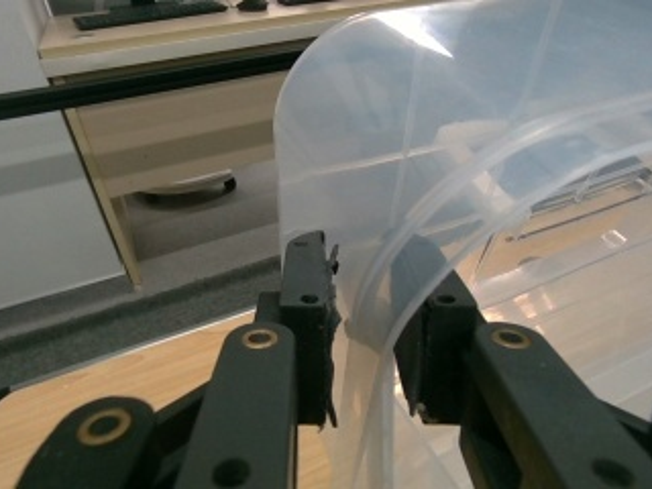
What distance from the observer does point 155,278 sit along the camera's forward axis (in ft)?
4.823

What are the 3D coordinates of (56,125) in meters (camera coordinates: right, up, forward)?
(-0.690, 0.305, 1.101)

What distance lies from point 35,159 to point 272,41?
0.699 m

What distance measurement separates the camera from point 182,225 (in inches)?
68.42

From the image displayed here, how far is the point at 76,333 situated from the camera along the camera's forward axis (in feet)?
4.188

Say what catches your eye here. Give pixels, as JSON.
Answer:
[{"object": "curved clear lid wall", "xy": [369, 306]}]

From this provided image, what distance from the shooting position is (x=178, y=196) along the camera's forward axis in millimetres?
1917

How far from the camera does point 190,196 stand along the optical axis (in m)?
1.913

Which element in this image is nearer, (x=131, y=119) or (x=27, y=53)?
(x=27, y=53)

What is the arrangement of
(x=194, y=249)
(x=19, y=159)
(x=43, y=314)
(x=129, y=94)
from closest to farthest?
(x=129, y=94)
(x=19, y=159)
(x=43, y=314)
(x=194, y=249)

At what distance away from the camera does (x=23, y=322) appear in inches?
51.50

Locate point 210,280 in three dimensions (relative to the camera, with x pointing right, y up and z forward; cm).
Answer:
(-38.3, -11.8, 145.8)

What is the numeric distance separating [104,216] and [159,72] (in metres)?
0.581

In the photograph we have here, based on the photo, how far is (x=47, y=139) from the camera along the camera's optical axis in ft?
3.630

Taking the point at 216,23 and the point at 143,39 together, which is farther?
the point at 216,23

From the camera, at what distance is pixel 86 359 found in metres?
1.193

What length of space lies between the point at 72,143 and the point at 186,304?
55.7 cm

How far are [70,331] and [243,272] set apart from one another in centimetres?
54.6
